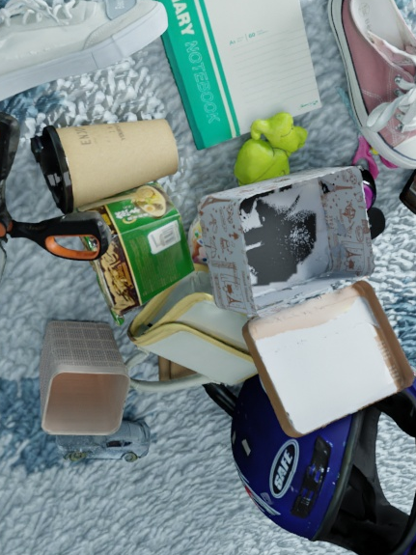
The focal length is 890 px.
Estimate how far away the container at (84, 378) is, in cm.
102.6
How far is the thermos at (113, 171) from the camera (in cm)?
91.5
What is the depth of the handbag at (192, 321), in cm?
103.0
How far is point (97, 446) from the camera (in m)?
1.105
